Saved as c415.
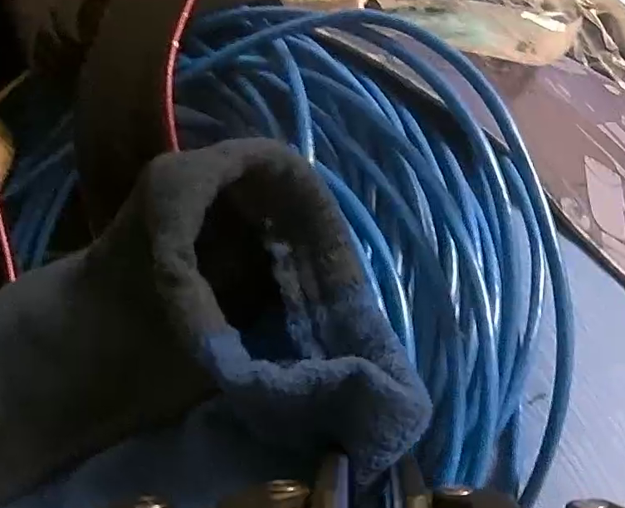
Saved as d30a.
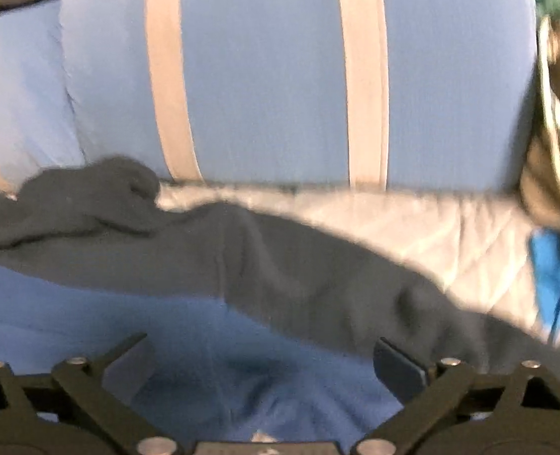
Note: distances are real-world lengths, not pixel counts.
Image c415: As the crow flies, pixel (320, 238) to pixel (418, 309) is 0.076 metres.
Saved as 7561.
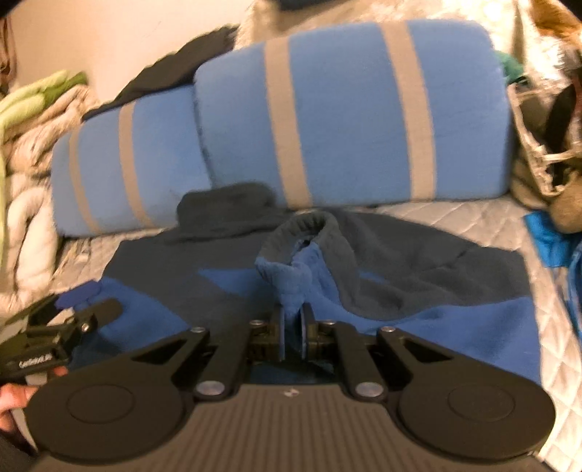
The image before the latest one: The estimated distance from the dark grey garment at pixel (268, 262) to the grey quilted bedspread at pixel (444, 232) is 0.186 metres.
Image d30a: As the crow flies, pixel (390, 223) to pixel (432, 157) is 0.084 metres.
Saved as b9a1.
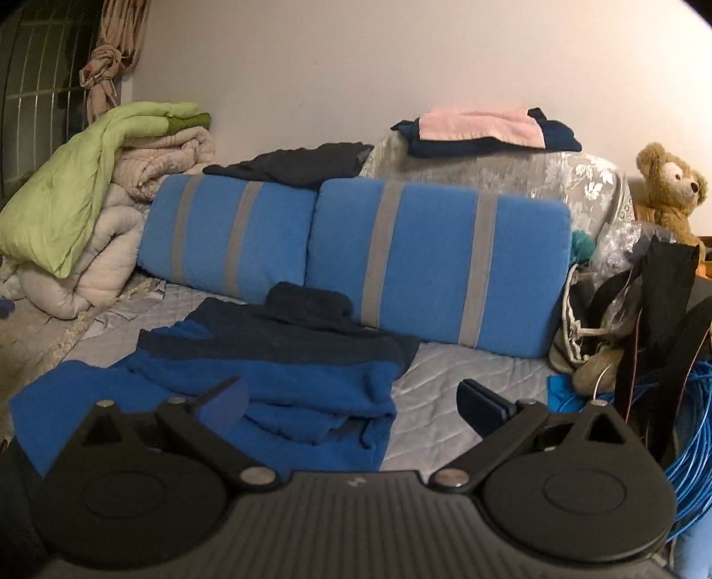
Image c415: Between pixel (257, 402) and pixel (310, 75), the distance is 0.145 metres.
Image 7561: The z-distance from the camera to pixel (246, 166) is 0.482 metres.
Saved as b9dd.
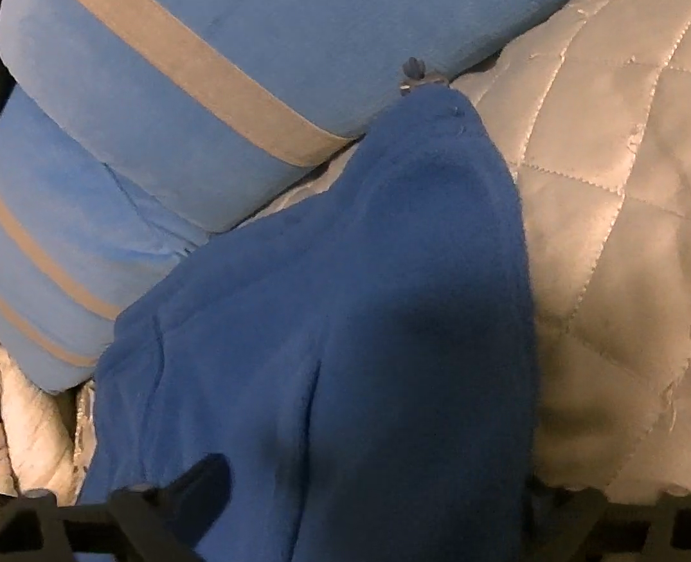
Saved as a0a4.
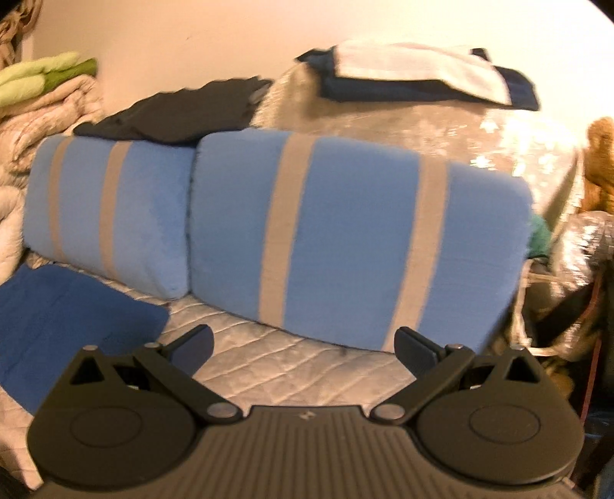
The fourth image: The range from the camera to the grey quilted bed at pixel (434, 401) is 0.534 metres.
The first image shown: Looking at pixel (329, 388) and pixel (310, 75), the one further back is pixel (310, 75).
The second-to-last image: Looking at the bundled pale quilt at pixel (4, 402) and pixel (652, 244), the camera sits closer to pixel (652, 244).
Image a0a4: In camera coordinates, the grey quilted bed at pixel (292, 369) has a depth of 0.453 metres.
